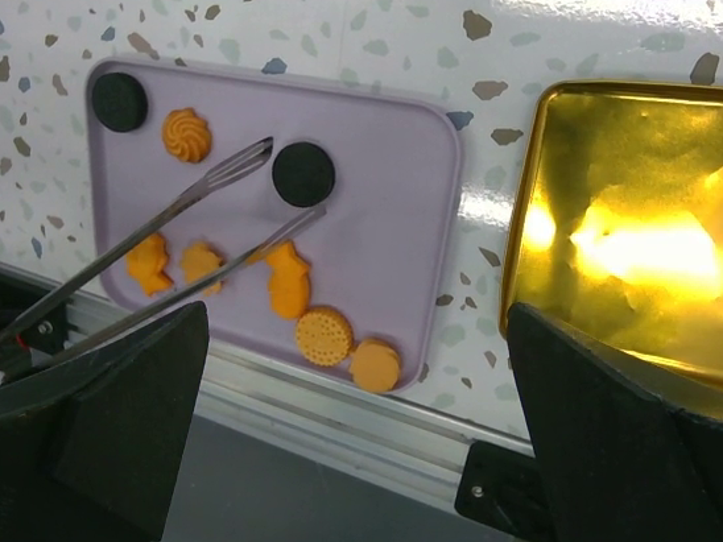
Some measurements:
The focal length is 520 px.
Swiping the orange swirl toward the gripper: left or right, from the camera's view?
Answer:
Right.
Should the gripper head left in the camera's view if it wants to get sideways closer to the orange swirl?
Answer:
Yes.
